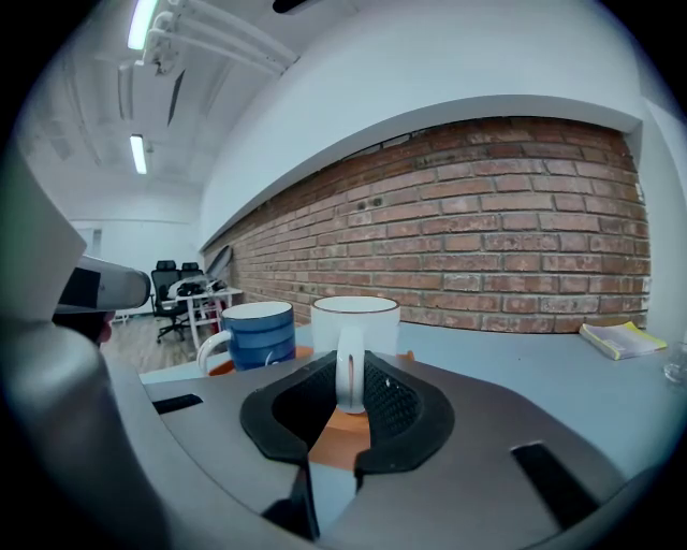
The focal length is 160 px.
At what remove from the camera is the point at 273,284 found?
102.9 centimetres

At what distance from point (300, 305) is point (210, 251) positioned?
2775 mm

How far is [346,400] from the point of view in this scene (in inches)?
3.58

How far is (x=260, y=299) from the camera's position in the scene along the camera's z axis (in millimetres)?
1164

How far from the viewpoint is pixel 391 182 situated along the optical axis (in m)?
0.534

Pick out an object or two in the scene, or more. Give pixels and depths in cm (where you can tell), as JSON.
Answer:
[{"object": "brick wall", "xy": [514, 226]}, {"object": "white cup", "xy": [354, 318], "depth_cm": 11.3}, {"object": "blue cup", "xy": [258, 335], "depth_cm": 13.1}]

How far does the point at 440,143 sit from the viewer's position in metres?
0.418

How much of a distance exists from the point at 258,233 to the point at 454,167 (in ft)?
4.196

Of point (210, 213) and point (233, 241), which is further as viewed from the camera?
point (210, 213)

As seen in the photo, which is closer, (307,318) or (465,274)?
(465,274)

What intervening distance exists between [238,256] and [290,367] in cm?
174.5

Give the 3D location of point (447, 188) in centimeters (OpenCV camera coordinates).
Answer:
(30.4, -26.6, 43.0)

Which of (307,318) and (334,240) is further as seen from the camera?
(307,318)

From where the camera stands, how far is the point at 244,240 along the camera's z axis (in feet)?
4.366

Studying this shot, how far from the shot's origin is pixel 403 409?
60 millimetres

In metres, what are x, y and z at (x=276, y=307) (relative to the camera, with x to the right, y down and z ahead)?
(-0.085, 0.039, 0.176)

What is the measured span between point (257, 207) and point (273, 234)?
0.388 m

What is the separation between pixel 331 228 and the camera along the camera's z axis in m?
0.708
